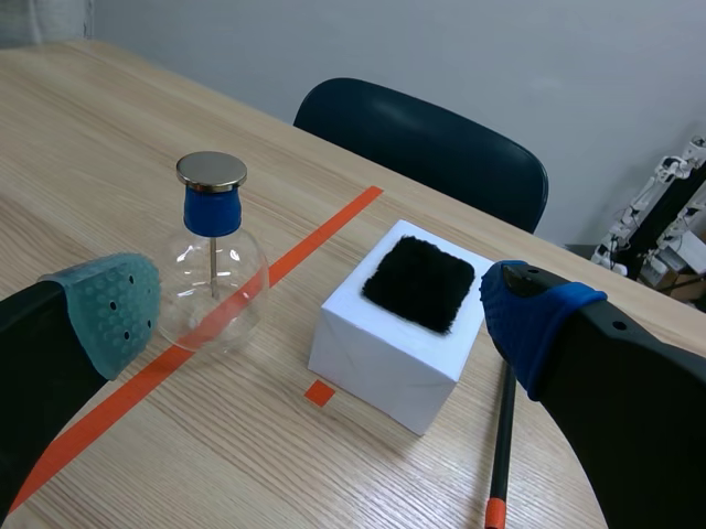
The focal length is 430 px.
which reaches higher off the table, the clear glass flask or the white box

the clear glass flask

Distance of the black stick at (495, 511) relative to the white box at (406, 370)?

~108 mm

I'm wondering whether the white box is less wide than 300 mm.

yes

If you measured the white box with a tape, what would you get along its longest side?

~161 mm

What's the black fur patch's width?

~74 mm

